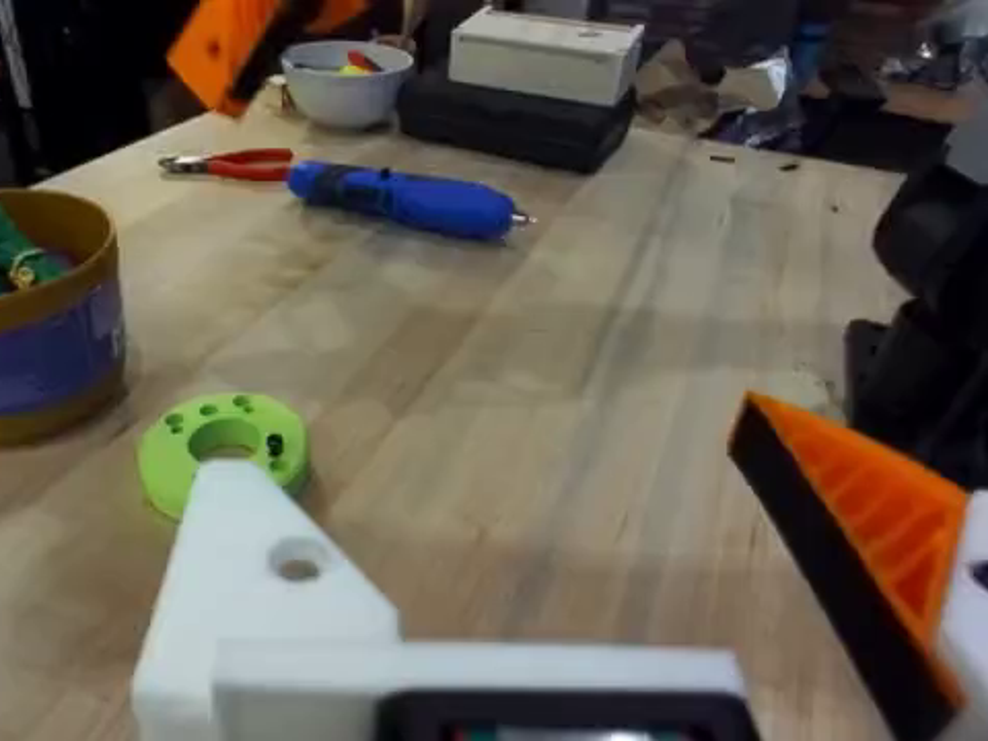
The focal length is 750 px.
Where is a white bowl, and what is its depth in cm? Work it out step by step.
Position in the image: (340, 85)
Opposite edges: (285, 84), (402, 84)
Apparent size = 402 − 285 = 117 px
Real size ≈ 13.1 cm
Distance = focal length × real size ÷ apparent size = 750 × 13.1 ÷ 117 = 84.0 cm
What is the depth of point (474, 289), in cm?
58.1
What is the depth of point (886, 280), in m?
0.62
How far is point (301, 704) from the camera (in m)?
0.10
